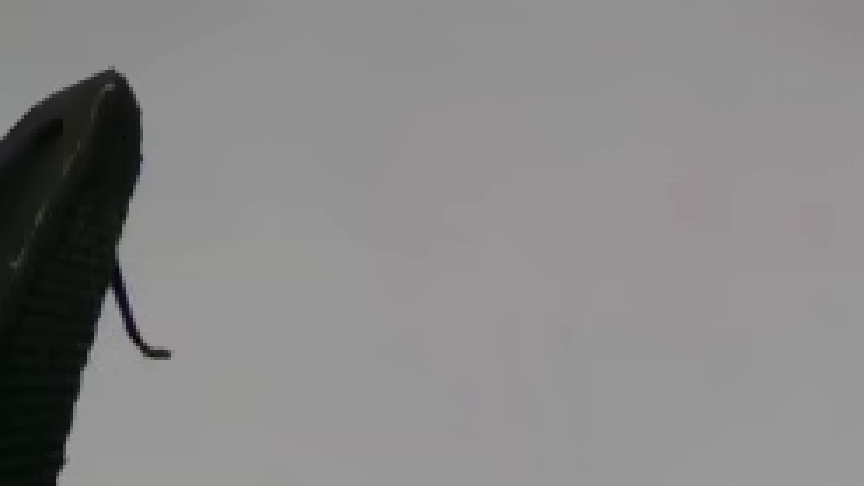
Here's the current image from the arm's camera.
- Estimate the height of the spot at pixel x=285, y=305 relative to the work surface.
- 0 mm
